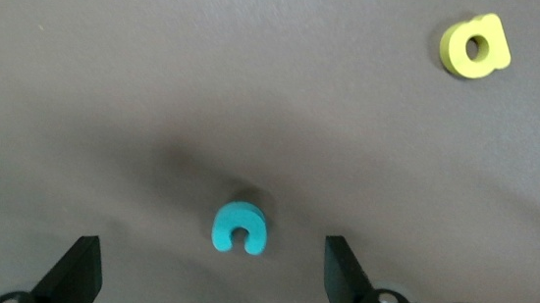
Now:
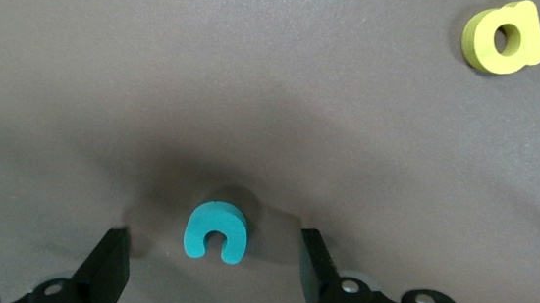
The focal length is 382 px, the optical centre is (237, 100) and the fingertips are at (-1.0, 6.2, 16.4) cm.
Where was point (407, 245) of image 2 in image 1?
[407, 232]
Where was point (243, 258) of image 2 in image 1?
[265, 250]
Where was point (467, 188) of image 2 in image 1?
[454, 177]
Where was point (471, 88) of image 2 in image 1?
[451, 91]
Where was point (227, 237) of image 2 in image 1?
[249, 232]
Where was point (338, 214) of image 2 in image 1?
[343, 207]
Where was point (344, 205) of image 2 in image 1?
[348, 199]
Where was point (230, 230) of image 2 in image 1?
[251, 226]
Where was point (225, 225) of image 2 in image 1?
[247, 221]
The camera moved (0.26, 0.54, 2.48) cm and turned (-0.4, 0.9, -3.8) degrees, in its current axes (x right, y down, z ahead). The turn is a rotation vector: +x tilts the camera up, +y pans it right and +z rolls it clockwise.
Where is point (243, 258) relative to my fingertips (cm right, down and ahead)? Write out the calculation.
Same point in image 1: (265, 250)
Lens distortion: small
Corrected for the turn = (265, 250) rotated by (0.4, -0.9, 3.8) degrees = (249, 248)
Shift in y = 248 - 258 = -10 px
Pixels from centre = 248 - 100 = 148 px
Depth = (focal length * move down - pixels from centre * move ahead) / shift = (382 * 0.54 - 148 * 2.48) / (-10) = (206.28 - 367.04) / (-10) = -160.76 / (-10) = 16.1 cm
Right of the camera = (x - centre x) * depth / focal length = (243 - 237) * 16.1 / 382 = 0.3 cm
Down from the camera = (y - centre y) * depth / focal length = (258 - 100) * 16.1 / 382 = 6.7 cm
Offset = (right, down, depth) - fingertips = (0.3, 6.7, 16.1) - (-1.0, 6.2, 16.4) = (1.3, 0.5, -0.3) cm
Between the fingers? yes
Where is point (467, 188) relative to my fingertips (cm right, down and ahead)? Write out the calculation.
Same point in image 1: (454, 177)
Lens distortion: small
Corrected for the turn = (454, 177) rotated by (0.4, -0.9, 3.8) degrees = (440, 187)
Shift in x = 440 - 467 = -27 px
Pixels from centre = 440 - 237 = 203 px
Depth = (focal length * move right - pixels from centre * move ahead) / shift = (382 * 0.26 - 203 * 2.48) / (-27) = (99.32 - 503.44) / (-27) = -404.12 / (-27) = 15.0 cm
Right of the camera = (x - centre x) * depth / focal length = (467 - 237) * 15.0 / 382 = 9.0 cm
Down from the camera = (y - centre y) * depth / focal length = (188 - 100) * 15.0 / 382 = 3.5 cm
Offset = (right, down, depth) - fingertips = (9.0, 3.5, 15.0) - (-1.0, 6.2, 16.4) = (10.0, -2.7, -1.4) cm
Between the fingers? no
